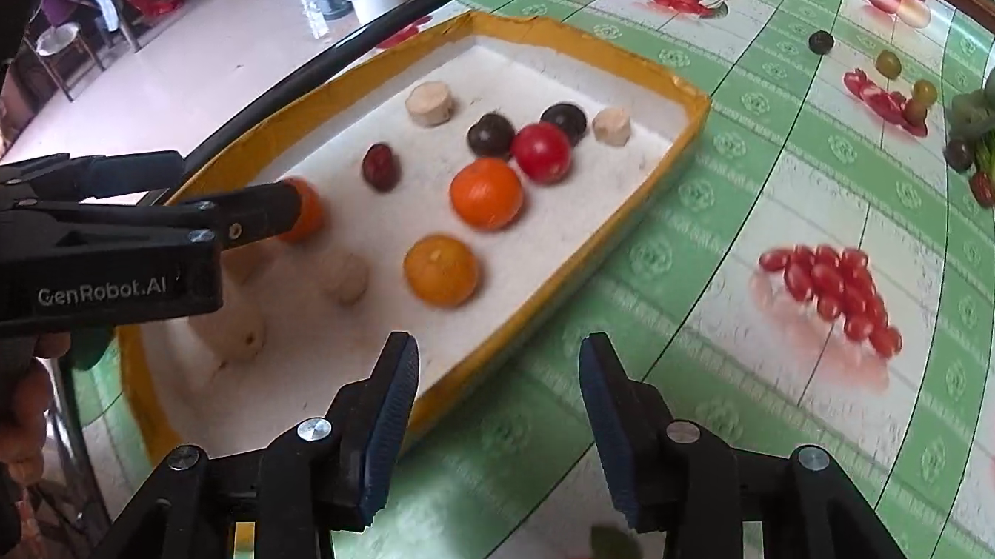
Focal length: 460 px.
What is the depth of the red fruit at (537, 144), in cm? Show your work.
Physical span ≈ 3.1 cm
Endpoints: (524, 127), (562, 177)
Span in the image = √((562 - 524)² + (177 - 127)²) = 63 px
Distance = focal length × physical span / span in the image = 460 × 3.1 / 63 = 22.6 cm
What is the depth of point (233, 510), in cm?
6.3
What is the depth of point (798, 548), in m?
0.046
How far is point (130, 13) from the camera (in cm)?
254.9
